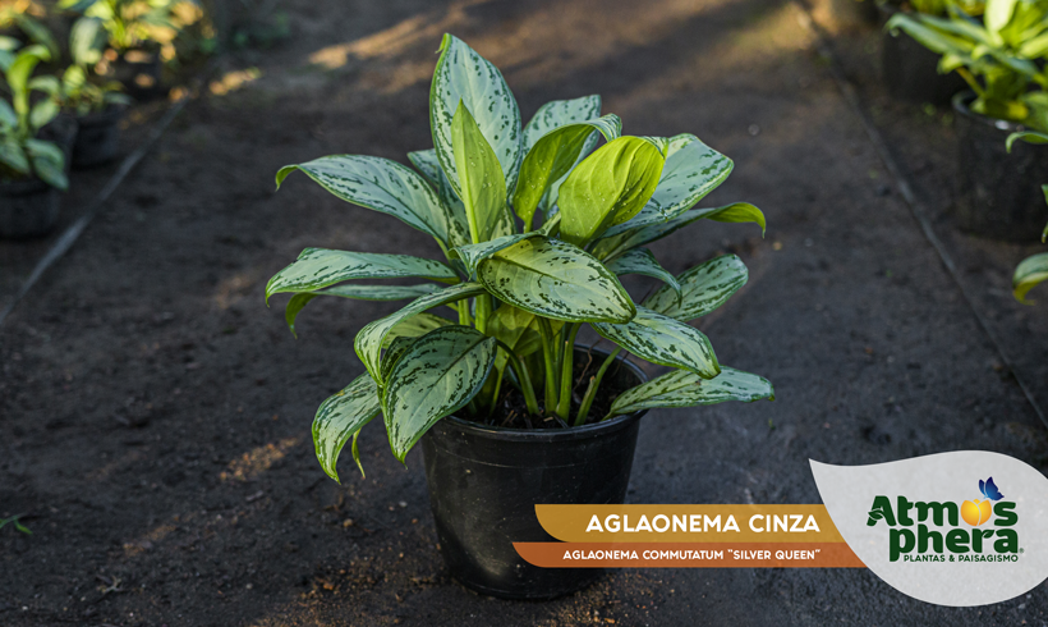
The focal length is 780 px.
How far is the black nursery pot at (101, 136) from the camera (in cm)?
361.5
